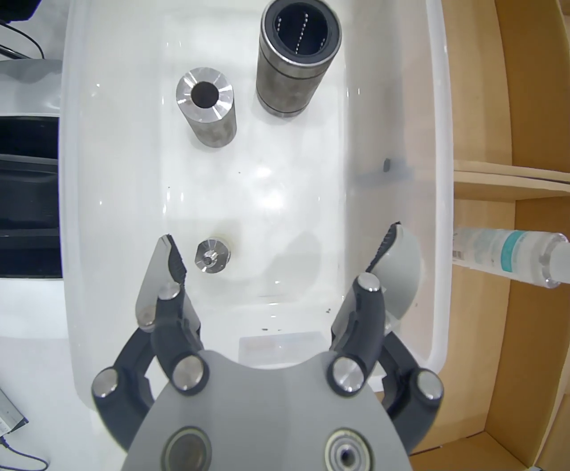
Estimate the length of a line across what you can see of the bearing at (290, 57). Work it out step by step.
Actual span ≈ 4.8 cm
Edges: (258, 55), (332, 61)
Span in the image = √((332 - 258)² + (61 - 55)²) = 74 px
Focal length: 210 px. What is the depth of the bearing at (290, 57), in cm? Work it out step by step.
Distance = focal length · actual span / span in the image = 210 · 4.8 / 74 = 13.6 cm
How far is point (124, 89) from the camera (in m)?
0.147
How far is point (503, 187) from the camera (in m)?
0.153
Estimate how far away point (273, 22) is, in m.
0.124
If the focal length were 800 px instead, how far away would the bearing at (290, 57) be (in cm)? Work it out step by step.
Distance = focal length · actual span / span in the image = 800 · 4.8 / 74 = 51.9 cm
